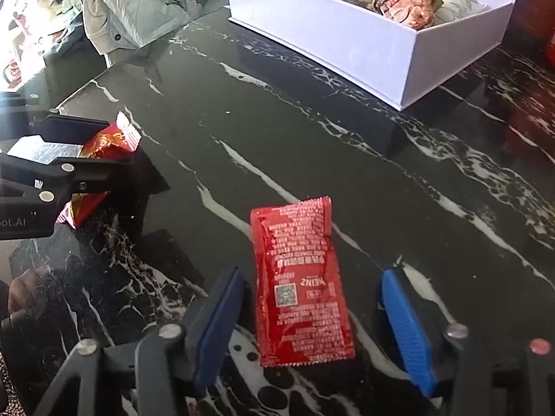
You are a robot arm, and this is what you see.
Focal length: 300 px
For the plain red snack packet at (303, 326) versus the red sachet at (116, 142), the deeper object is the red sachet.
The breadth of the plain red snack packet at (303, 326) is about 35 millimeters.
The direct distance between the plain red snack packet at (303, 326) and the red sachet at (116, 142) works out to 143 millimeters.
